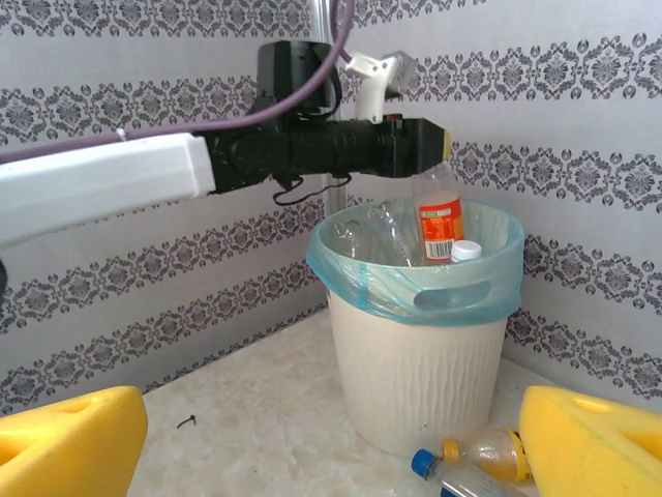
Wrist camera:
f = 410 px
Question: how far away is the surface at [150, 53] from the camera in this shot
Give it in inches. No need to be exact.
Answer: 25 in or so.

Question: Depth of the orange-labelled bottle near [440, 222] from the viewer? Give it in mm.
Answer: It's 495 mm away.

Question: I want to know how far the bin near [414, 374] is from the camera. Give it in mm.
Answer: Looks like 481 mm.

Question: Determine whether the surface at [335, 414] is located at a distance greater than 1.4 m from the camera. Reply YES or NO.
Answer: NO.

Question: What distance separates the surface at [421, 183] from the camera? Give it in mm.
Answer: 486 mm or so.

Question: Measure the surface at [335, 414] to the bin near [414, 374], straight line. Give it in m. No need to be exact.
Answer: roughly 0.21 m

